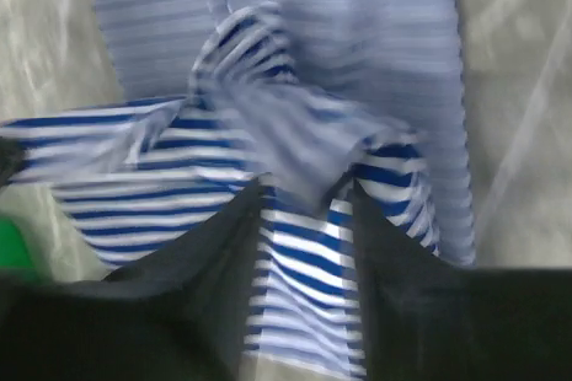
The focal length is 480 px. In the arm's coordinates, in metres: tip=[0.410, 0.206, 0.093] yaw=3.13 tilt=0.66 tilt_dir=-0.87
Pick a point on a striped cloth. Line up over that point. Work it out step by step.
Striped cloth: at (138, 171)
Going straight down, the gripper lands at: (391, 107)
Error right in the image ~ -0.083 m
Error up in the image ~ -0.019 m
Image right, in the arm's axes = (cos(yaw), sin(yaw)) = (cos(3.13), sin(3.13)) = (-1.000, 0.012)
Image up, in the arm's axes = (-sin(yaw), cos(yaw)) = (-0.012, -1.000)
Move = error right * image right + error up * image up = -0.083 * (-1.000, 0.012) + (-0.019) * (-0.012, -1.000) = (0.083, 0.018) m
Goal = tip + move = (0.410, 0.206) + (0.083, 0.018) = (0.493, 0.224) m
Distance to move = sqrt(0.083**2 + 0.018**2) = 0.085 m
Lined up before the move (within 0.02 m)? 0.085 >= 0.02, so no
